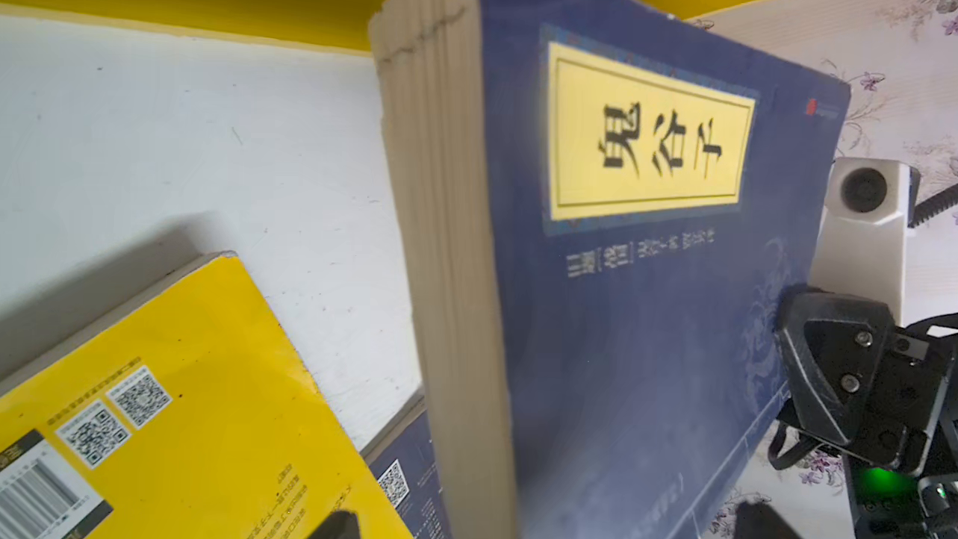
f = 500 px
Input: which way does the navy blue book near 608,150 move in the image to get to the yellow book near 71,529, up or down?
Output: down
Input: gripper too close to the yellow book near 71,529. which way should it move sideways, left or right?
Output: right
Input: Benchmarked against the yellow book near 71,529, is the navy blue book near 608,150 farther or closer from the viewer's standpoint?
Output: closer
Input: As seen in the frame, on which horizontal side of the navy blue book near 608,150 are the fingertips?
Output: left
